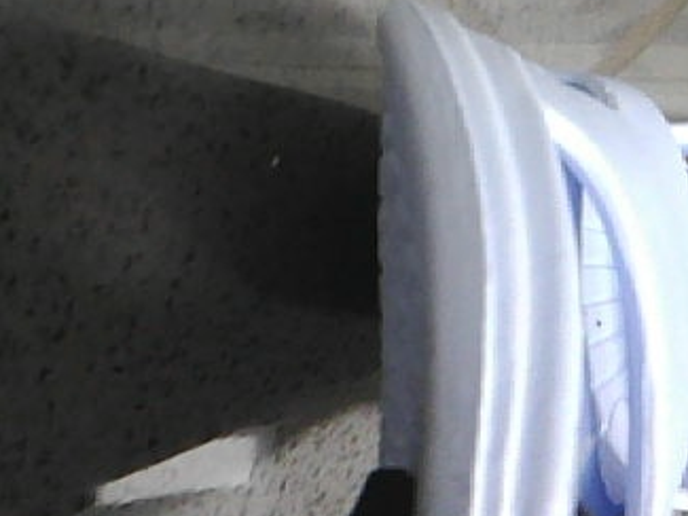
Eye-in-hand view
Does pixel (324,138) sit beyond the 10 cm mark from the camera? Yes.
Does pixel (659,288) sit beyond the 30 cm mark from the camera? No.
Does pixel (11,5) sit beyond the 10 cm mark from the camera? Yes.
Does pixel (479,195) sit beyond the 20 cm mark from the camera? No.
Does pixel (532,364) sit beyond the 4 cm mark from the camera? Yes.
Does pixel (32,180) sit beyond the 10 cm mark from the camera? Yes.
